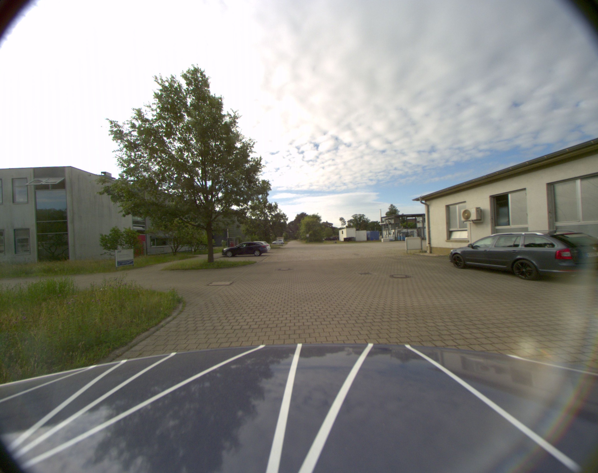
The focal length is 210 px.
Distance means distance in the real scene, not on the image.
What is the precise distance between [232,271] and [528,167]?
558 inches

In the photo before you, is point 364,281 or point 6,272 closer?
point 364,281

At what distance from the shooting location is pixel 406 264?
12477 mm

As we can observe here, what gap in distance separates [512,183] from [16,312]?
56.2 ft

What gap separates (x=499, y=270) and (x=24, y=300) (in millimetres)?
14347

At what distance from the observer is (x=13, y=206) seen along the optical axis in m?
16.5

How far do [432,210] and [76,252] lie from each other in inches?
1082

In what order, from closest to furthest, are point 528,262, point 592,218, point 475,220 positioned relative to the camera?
point 528,262
point 592,218
point 475,220

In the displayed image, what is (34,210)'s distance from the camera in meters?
16.6

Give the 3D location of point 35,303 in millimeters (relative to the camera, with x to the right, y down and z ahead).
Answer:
(-6026, 1461, 4779)

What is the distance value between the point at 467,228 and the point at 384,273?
6.27m

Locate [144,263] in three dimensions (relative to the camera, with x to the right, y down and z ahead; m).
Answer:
(-11.15, 1.77, 15.03)

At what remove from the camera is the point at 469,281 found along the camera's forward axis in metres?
7.82

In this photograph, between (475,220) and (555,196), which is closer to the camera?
(555,196)

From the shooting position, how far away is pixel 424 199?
14844mm

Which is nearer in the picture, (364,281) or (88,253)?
(364,281)

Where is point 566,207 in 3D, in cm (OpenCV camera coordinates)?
(972, -113, 766)

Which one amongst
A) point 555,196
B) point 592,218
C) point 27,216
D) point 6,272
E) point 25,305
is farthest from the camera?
point 27,216

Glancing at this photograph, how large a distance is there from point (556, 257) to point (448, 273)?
3914 millimetres

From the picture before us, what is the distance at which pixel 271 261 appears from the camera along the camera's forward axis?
54.3 feet

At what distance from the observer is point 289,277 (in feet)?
32.2

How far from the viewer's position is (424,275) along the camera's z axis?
9405 mm

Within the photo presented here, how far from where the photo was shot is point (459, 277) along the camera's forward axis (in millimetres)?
8517
